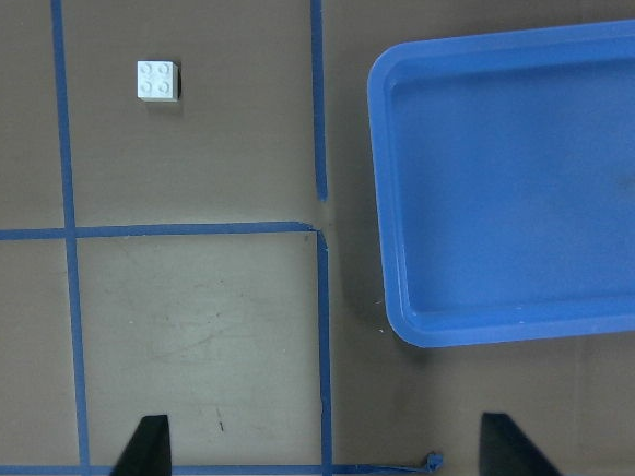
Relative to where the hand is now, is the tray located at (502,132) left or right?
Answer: Right.
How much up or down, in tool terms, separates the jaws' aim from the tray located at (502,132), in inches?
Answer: 4.7 inches up.
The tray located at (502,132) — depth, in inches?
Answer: Approx. 18.2 inches.
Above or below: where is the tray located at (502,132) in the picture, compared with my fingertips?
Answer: Above.
